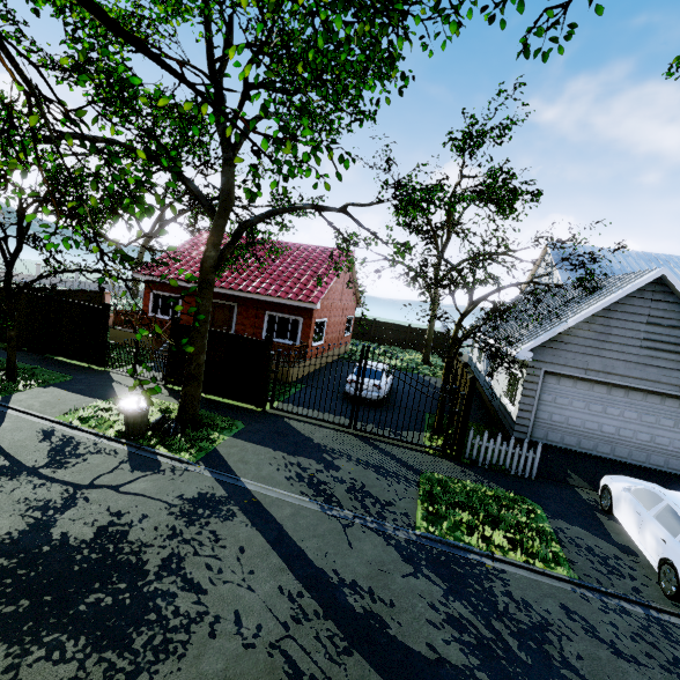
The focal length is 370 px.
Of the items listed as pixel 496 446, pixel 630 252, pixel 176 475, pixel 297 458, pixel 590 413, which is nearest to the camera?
pixel 176 475

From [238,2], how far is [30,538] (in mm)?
11367

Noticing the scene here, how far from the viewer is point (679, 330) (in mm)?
11425

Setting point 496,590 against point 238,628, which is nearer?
point 238,628

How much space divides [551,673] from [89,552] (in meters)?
6.95

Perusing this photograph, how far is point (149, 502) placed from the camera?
7.32m

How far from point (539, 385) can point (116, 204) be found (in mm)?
42447

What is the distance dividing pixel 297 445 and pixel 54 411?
704 centimetres

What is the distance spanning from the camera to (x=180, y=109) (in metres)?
4.83

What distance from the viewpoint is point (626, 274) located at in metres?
13.0

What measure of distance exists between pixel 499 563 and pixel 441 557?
1.17 m

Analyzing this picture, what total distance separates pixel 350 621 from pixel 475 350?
2313 cm

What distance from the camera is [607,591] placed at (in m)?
6.99

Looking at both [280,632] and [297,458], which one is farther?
[297,458]

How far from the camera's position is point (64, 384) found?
12.5 metres

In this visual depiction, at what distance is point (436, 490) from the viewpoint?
9.36 metres

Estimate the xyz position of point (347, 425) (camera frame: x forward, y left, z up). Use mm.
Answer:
(12492, -239, -2830)

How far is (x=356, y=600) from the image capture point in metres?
5.85

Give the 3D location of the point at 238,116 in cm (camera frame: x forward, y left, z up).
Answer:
(444, 124, 274)

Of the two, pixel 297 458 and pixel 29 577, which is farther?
pixel 297 458

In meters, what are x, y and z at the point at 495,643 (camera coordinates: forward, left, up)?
(5.53, -2.25, -4.39)

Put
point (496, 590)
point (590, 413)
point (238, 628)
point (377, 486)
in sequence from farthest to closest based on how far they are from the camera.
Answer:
point (590, 413) > point (377, 486) > point (496, 590) > point (238, 628)

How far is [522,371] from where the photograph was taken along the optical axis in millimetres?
13117
